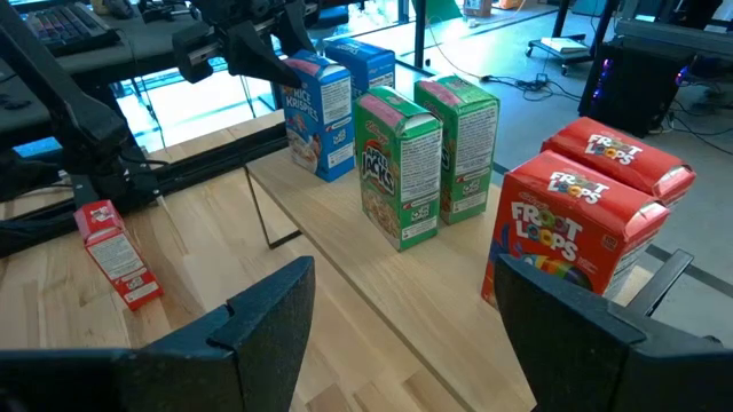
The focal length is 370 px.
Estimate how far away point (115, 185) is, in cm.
59.8
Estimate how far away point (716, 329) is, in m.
1.343
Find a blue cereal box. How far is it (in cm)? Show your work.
Location: (316, 103)
Endpoints: (314, 54), (322, 177)
Apparent span = √((322 - 314)² + (177 - 54)²) = 123 px
Actual span ≈ 13.1 cm
Depth = focal length × actual span / apparent span = 370 × 13.1 / 123 = 39.4 cm
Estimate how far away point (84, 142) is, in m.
0.532
